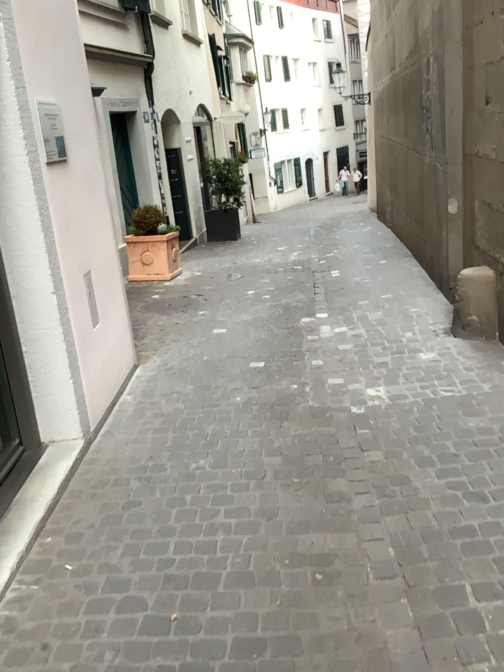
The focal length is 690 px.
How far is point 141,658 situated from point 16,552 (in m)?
0.78

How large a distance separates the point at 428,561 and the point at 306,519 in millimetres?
516

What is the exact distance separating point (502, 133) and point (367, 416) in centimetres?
199

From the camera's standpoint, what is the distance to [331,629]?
2143 millimetres

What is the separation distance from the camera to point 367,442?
334 cm

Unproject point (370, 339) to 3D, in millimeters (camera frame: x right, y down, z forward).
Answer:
(841, 25, 4911)

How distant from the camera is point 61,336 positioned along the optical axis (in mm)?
3385

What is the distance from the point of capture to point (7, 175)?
10.1ft

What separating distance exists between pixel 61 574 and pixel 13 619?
25cm

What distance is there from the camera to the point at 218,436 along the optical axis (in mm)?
3553

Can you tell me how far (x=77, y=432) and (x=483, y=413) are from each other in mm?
2021

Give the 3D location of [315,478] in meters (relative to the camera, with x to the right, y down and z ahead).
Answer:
(0.28, 0.62, 3.05)

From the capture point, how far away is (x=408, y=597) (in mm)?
2249

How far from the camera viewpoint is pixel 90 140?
13.0 feet

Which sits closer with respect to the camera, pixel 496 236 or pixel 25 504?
pixel 25 504

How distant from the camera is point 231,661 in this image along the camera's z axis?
2038 millimetres

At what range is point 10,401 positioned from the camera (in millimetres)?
3343

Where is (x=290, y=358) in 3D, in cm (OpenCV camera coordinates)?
(26, 15, 470)

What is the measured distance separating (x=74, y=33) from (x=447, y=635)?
3441mm

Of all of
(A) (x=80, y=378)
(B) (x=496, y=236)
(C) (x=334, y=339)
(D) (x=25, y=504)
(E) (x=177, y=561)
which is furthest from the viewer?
(C) (x=334, y=339)

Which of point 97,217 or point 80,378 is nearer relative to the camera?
point 80,378

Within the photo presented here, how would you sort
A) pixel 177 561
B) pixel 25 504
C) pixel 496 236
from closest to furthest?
pixel 177 561
pixel 25 504
pixel 496 236
